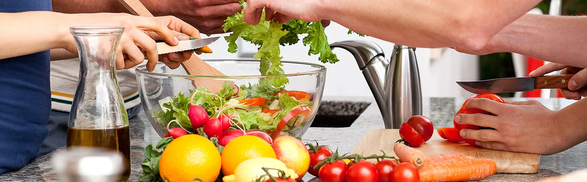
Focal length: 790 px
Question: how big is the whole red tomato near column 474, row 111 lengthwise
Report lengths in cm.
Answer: 8.4

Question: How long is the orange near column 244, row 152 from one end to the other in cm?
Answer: 6.2

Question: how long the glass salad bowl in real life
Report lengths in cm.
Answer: 26.2

